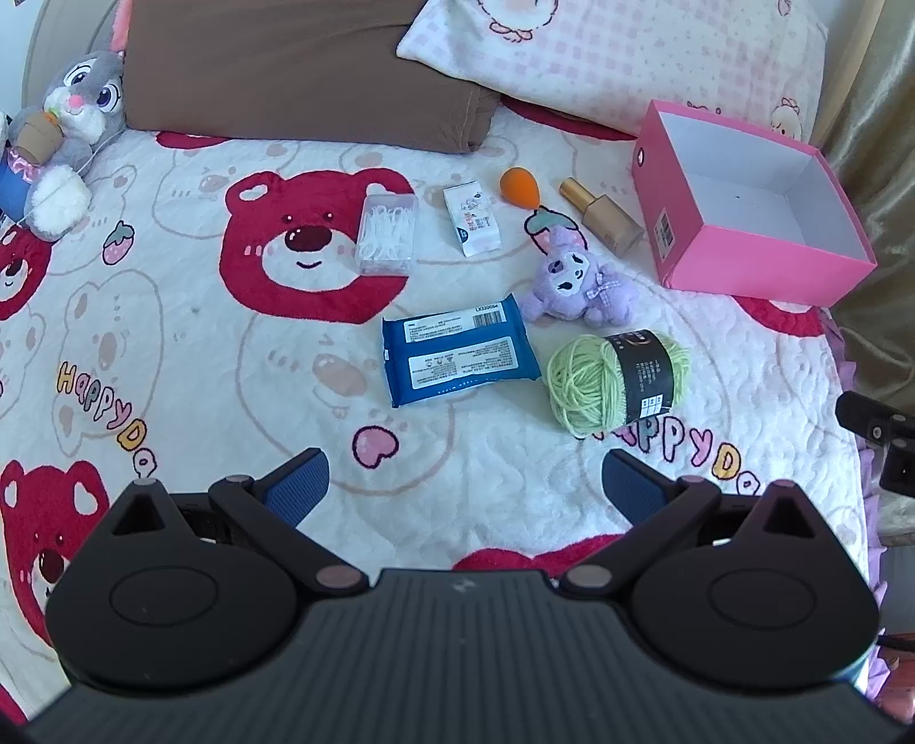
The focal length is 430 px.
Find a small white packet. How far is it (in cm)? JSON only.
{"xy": [468, 202], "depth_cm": 44.0}
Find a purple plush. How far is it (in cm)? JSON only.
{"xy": [573, 288], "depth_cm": 37.8}
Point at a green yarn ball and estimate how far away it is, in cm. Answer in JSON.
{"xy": [583, 378], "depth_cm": 30.8}
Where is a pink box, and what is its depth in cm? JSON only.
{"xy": [744, 208], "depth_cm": 46.9}
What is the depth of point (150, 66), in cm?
41.2
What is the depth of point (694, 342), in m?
0.389
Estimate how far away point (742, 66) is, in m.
0.410
